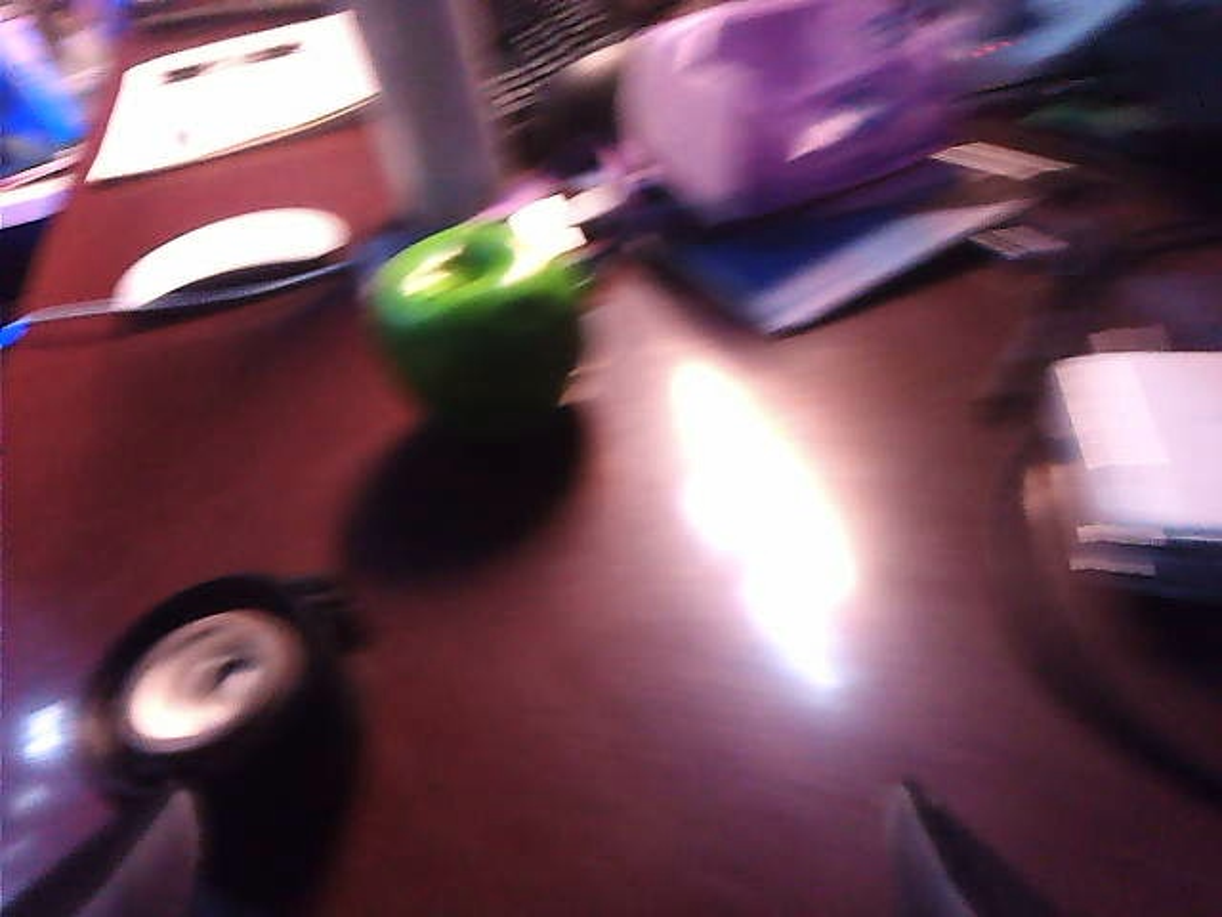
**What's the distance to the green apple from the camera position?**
The camera is 28.7 cm from the green apple.

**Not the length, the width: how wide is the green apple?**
Around 7.9 cm, I'd say.

